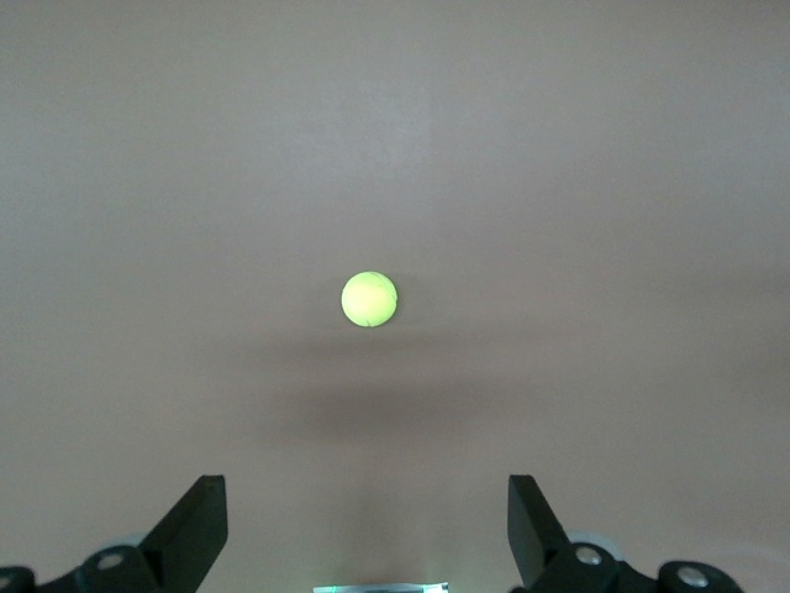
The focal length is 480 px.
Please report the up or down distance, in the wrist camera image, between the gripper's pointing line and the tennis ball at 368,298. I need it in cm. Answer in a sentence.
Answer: Offset is 3.1 centimeters up.
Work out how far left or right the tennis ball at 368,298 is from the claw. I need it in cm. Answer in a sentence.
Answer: It comes to 2.6 centimeters to the left.
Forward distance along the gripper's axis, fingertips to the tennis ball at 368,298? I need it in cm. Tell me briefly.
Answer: About 40.1 centimeters along the axis.
